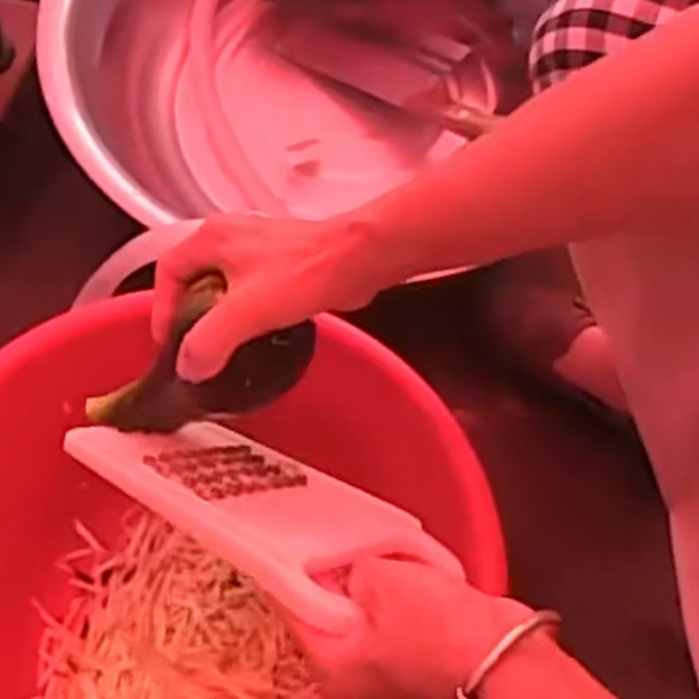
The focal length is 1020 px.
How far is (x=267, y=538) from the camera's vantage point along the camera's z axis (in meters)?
0.501

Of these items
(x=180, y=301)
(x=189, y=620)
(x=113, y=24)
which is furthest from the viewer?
(x=113, y=24)

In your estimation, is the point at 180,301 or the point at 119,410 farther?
the point at 119,410

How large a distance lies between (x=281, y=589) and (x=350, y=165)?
600mm

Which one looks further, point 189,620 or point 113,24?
point 113,24

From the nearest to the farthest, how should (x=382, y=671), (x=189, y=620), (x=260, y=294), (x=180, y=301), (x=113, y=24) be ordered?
(x=382, y=671)
(x=260, y=294)
(x=180, y=301)
(x=189, y=620)
(x=113, y=24)

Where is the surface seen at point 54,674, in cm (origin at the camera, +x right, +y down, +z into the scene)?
(-23.8, 26.1, 83.6)

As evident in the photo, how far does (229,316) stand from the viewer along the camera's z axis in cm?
53.1

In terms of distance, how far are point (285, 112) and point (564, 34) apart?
0.516 meters

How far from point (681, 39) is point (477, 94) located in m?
0.584

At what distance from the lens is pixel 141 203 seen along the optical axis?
836 millimetres

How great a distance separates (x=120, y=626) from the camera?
83.9cm

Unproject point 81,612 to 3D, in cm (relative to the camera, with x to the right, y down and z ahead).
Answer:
(-22.3, 21.8, 86.0)

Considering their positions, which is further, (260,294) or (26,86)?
(26,86)

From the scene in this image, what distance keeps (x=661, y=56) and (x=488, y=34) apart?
59.0 centimetres

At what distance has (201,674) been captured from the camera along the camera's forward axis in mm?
753

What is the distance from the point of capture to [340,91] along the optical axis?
1.004 m

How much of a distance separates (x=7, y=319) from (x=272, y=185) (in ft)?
1.013

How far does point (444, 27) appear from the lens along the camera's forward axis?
39.30 inches

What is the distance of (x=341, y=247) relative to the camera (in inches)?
20.64

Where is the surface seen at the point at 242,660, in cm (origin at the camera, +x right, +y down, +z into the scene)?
(-8.4, 24.6, 82.1)

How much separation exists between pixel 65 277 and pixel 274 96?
0.942ft

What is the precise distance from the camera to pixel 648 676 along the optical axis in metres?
0.849
